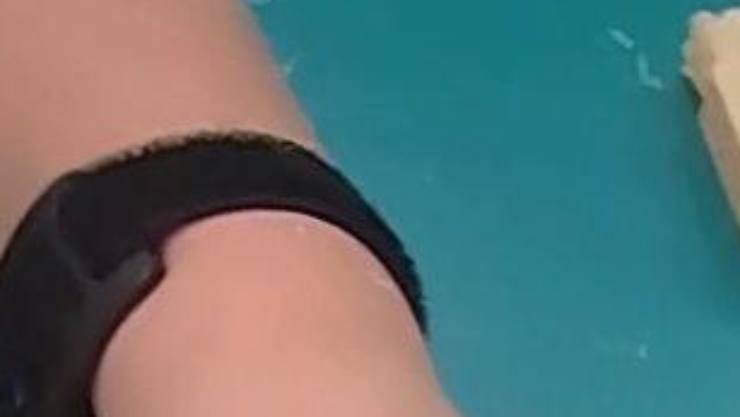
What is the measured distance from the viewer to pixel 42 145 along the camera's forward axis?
0.269m

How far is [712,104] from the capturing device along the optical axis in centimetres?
31.9

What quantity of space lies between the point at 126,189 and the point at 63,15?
7.3 cm

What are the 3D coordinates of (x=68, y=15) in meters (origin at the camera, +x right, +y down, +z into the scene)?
(-0.057, -0.037, 0.282)

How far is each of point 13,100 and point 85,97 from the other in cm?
1.3

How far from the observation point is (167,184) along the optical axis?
0.726 ft

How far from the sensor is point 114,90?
0.271 m

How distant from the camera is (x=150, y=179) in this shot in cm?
22.2

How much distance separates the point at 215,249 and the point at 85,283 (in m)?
0.019

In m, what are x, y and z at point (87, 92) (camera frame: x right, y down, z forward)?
(-0.052, -0.021, 0.272)

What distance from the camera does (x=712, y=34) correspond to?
32.0cm

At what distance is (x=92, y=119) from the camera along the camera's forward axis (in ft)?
0.886

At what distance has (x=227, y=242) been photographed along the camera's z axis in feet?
0.699

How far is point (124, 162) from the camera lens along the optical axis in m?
0.224

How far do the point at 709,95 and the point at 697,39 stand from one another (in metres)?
0.014

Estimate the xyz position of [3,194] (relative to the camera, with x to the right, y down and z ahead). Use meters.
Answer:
(-0.068, -0.003, 0.276)
